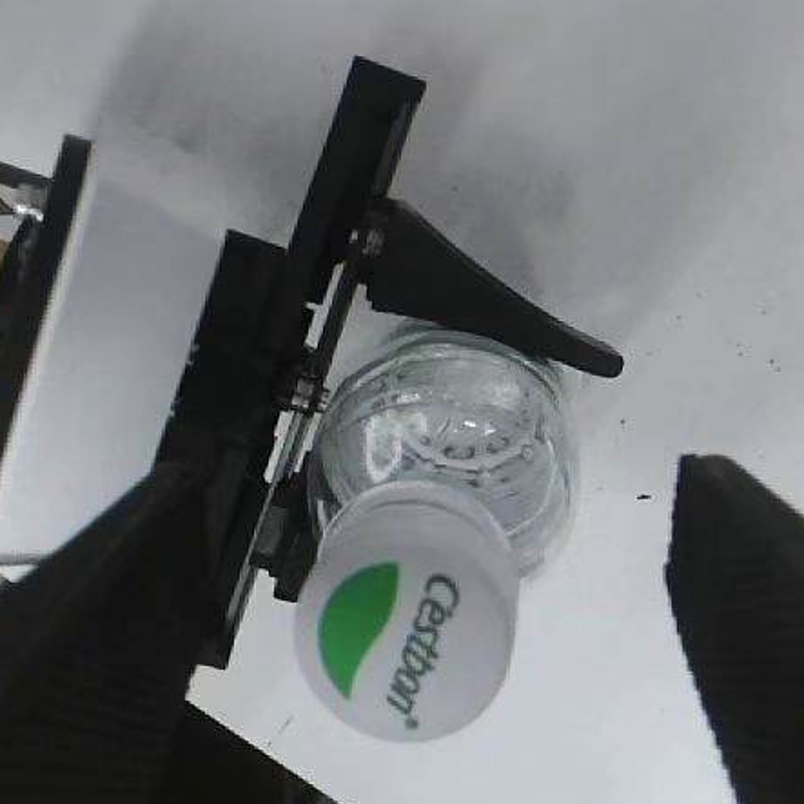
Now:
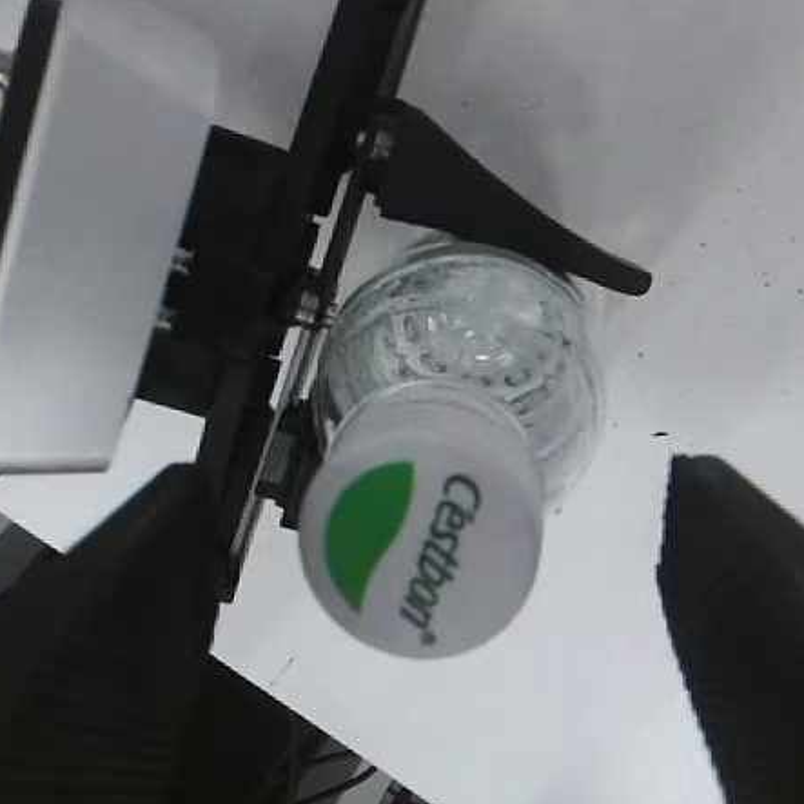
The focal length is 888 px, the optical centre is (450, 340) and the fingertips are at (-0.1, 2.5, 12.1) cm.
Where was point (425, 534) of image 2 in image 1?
[409, 629]
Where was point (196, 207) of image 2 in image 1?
[207, 317]
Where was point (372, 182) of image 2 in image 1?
[364, 273]
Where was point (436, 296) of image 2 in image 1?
[420, 391]
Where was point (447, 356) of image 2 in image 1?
[431, 438]
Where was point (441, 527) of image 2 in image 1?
[423, 622]
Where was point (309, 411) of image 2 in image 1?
[301, 489]
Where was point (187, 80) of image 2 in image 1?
[202, 212]
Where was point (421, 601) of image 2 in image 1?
[406, 689]
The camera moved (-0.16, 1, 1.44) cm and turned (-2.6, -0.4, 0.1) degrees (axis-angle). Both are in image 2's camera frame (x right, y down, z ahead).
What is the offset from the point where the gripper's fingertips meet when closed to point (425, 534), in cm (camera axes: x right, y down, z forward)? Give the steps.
In image 1: (409, 629)
Lens distortion: small
With the camera's turn undone = (409, 629) rotated by (2.6, 0.4, -0.1) degrees = (416, 585)
Shift in y = 585 − 534 = 51 px
Pixels from centre = 585 − 340 = 245 px
Depth = (focal length × move down − pixels from centre × move ahead) ÷ shift = (888 × 1 − 245 × 1.44) ÷ 51 = (888 − 352.8) ÷ 51 = 535.2 ÷ 51 = 10.5 cm
Right of the camera = (x − centre x) × depth ÷ focal length = (425 − 450) × 10.5 ÷ 888 = -0.3 cm
Down from the camera = (y − centre y) × depth ÷ focal length = (534 − 340) × 10.5 ÷ 888 = 2.3 cm
Offset = (right, down, depth) − fingertips = (-0.3, 2.3, 10.5) − (-0.1, 2.5, 12.1) = (-0.2, -0.2, -1.6) cm
Between the fingers? yes
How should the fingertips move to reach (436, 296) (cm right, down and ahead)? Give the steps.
In image 1: (420, 391)
Lens distortion: small
With the camera's turn undone = (420, 391) rotated by (2.6, 0.4, -0.1) degrees = (426, 351)
Shift in y = 351 − 296 = 55 px
Pixels from centre = 351 − 340 = 11 px
Depth = (focal length × move down − pixels from centre × move ahead) ÷ shift = (888 × 1 − 11 × 1.44) ÷ 55 = (888 − 15.84) ÷ 55 = 872.16 ÷ 55 = 15.9 cm
Right of the camera = (x − centre x) × depth ÷ focal length = (436 − 450) × 15.9 ÷ 888 = -0.3 cm
Down from the camera = (y − centre y) × depth ÷ focal length = (296 − 340) × 15.9 ÷ 888 = -0.8 cm
Offset = (right, down, depth) − fingertips = (-0.3, -0.8, 15.9) − (-0.1, 2.5, 12.1) = (-0.2, -3.3, 3.8) cm
Between the fingers? no
